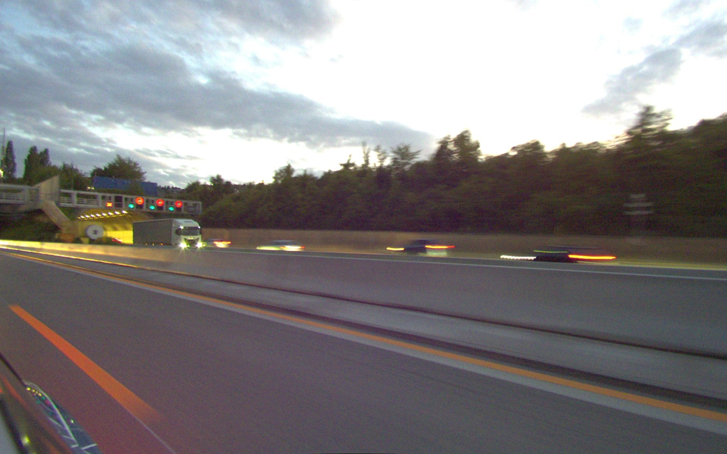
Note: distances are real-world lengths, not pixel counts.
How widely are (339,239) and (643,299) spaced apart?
43.1 meters

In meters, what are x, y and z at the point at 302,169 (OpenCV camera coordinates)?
(-10.22, -10.20, 70.20)

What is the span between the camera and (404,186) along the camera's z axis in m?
53.2

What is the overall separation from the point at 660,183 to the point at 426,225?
20.8m

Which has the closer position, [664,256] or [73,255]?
[73,255]

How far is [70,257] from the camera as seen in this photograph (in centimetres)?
2226

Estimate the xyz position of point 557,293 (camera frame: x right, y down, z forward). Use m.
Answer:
(2.73, 0.89, 5.17)

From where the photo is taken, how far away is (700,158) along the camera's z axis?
29413 mm

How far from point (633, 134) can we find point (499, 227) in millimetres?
16346

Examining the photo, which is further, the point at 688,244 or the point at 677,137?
the point at 677,137

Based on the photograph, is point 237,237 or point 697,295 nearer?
point 697,295

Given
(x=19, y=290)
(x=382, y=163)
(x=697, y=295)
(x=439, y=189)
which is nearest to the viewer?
(x=697, y=295)

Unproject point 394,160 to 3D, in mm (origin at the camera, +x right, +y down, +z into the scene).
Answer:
(5860, -10069, 60316)

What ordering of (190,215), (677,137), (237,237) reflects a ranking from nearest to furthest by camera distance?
(677,137) < (237,237) < (190,215)

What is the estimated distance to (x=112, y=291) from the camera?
32.4ft

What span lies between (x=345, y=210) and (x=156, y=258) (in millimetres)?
38050

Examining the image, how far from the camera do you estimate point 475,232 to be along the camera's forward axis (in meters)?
36.4

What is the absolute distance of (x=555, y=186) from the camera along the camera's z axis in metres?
35.1

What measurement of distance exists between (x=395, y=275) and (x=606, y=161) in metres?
34.8

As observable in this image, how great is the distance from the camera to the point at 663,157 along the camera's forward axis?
35776mm

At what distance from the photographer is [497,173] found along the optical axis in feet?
138

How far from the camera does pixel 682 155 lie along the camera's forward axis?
30219 mm

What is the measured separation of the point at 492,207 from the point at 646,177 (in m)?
13.4
